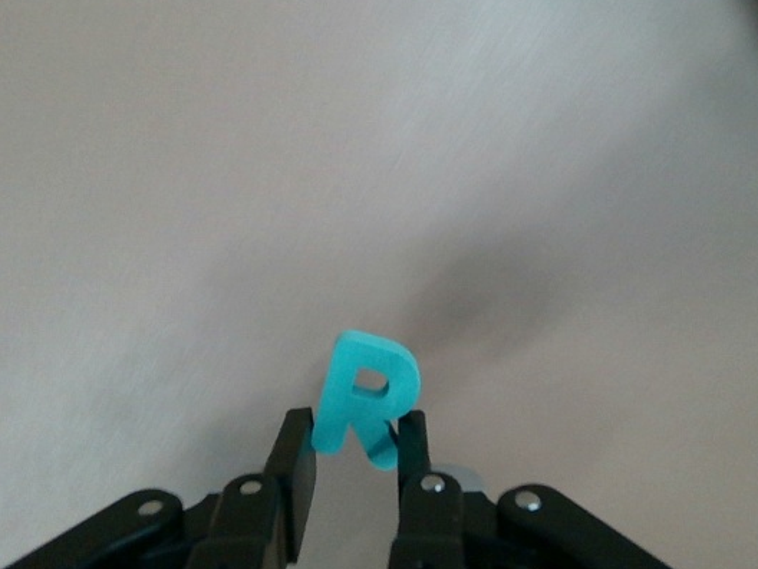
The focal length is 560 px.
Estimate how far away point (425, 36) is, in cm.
20.2
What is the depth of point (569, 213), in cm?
20.5
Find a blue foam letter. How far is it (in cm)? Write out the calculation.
Position in the image: (349, 404)
Edge pixels: (324, 387), (407, 410)
Apparent size = sqrt((407 - 324)^2 + (410 - 387)^2) = 86 px
True size: about 2.3 cm
Distance = focal length * true size / apparent size = 560 * 2.3 / 86 = 15.0 cm
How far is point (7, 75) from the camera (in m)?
0.210
